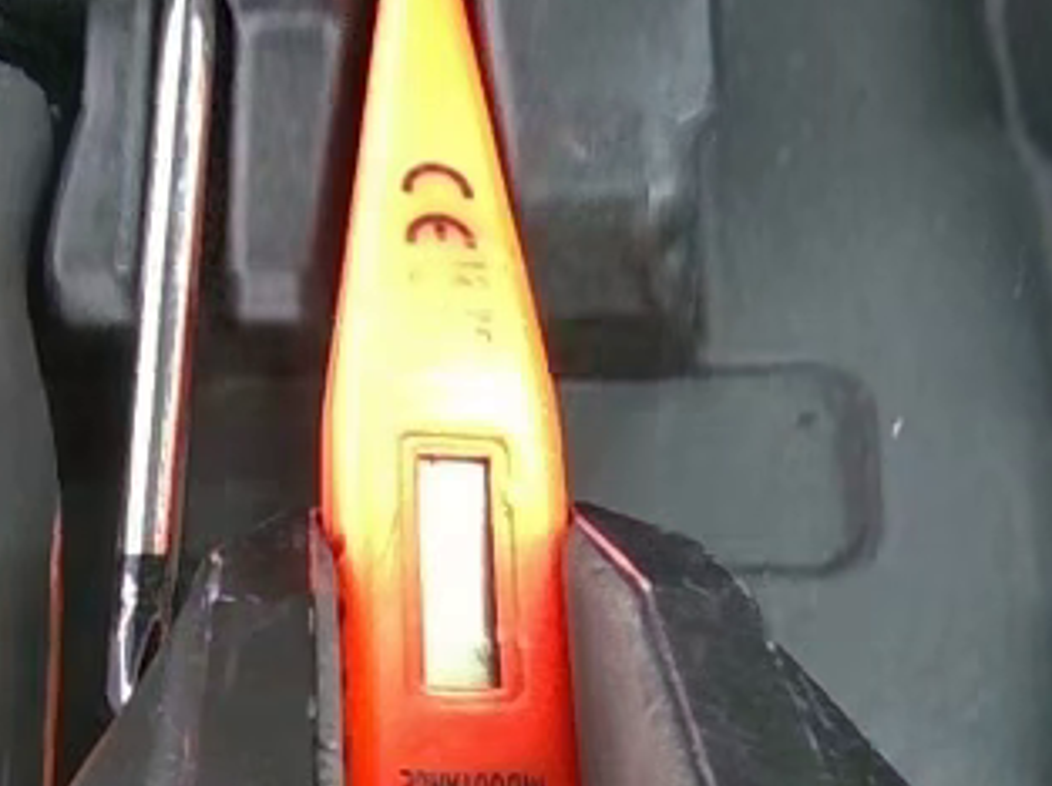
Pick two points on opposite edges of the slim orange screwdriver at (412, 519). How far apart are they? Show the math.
Actual size: about 1.7 cm
Opposite edges: (324, 522), (566, 515)
Size in the image = sqrt((566 - 324)^2 + (522 - 515)^2) = 242 px
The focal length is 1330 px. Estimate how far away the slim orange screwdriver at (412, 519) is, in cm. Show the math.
Depth = focal length * actual size / size in the image = 1330 * 1.7 / 242 = 9.3 cm
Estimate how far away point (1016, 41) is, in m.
0.123
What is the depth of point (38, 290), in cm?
11.9
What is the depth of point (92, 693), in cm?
11.5
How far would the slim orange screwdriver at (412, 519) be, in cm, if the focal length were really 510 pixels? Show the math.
Depth = focal length * actual size / size in the image = 510 * 1.7 / 242 = 3.6 cm
